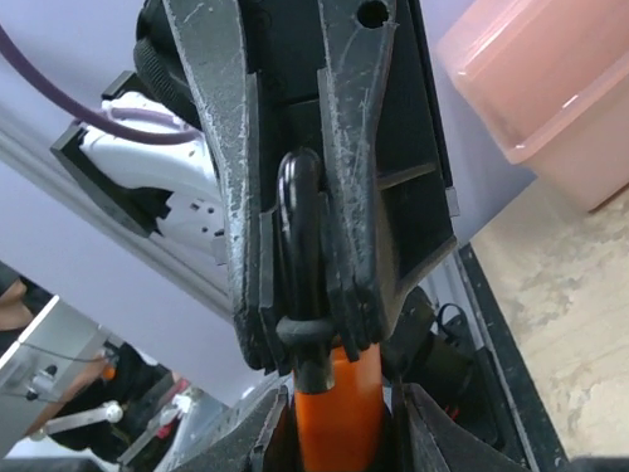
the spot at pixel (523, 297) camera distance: 22.0 inches
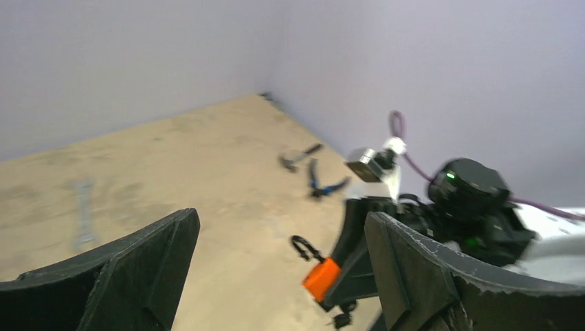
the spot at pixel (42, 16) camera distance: 19.3 inches
